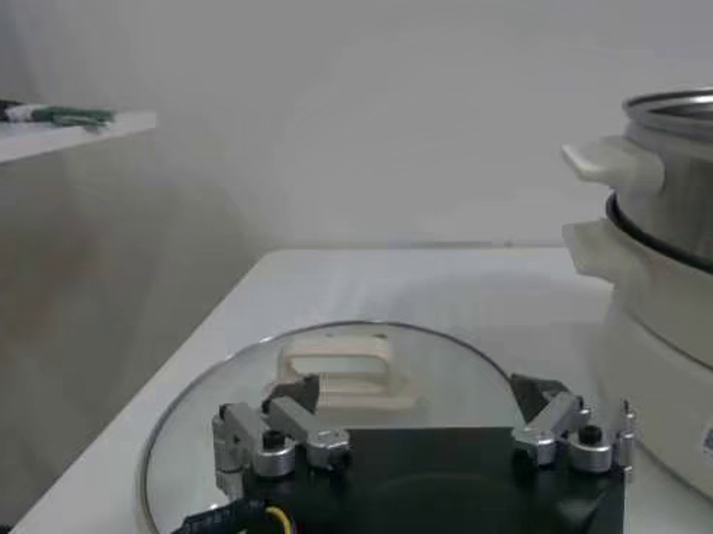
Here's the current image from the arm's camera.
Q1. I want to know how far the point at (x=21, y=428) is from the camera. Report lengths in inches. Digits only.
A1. 38.3

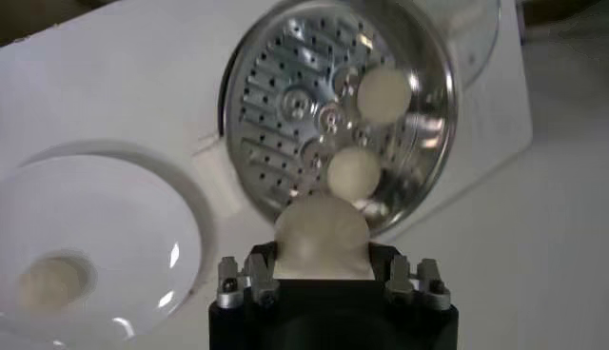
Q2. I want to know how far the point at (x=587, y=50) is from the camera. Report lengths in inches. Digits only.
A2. 42.6

